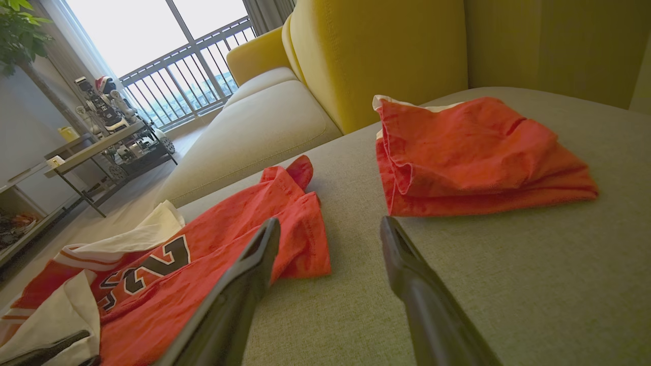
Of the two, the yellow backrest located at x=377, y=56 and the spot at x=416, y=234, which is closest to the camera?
spot at x=416, y=234
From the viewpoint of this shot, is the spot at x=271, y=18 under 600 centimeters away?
yes
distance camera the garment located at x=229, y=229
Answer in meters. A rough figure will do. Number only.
0.29
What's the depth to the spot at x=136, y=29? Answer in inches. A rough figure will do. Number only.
121
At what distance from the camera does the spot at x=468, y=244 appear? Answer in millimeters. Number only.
194
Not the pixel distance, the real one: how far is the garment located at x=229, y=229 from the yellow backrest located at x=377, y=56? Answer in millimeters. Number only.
463
